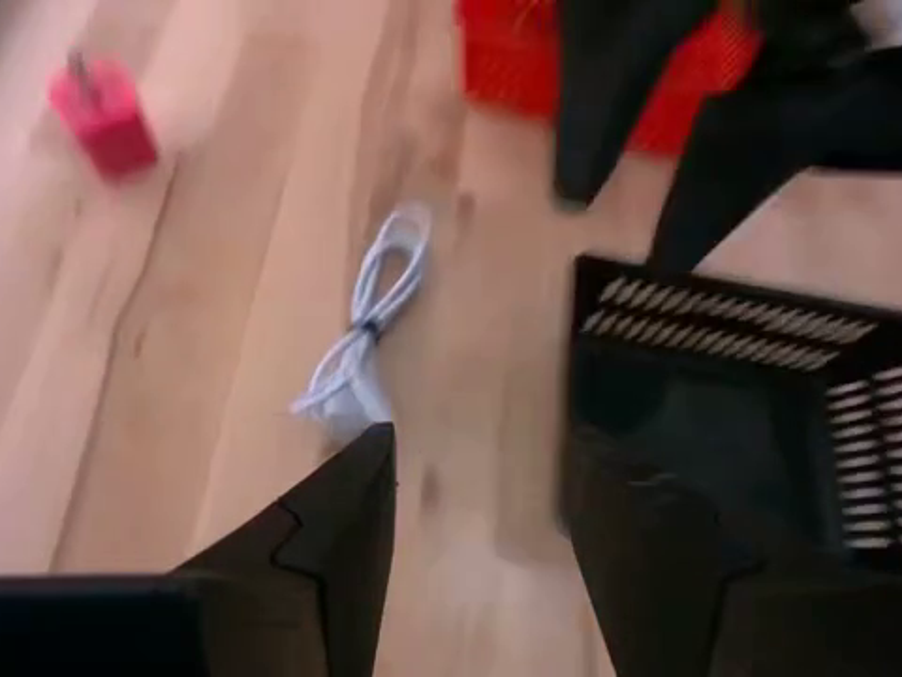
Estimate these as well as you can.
**left or right: which way does the small red block at (96, 104) go to reach the red basket at (510, 40)?**
right

**If the gripper moves 0.09 meters straight forward, do its fingertips overshoot the position level with the small red block at (96, 104)?**
No

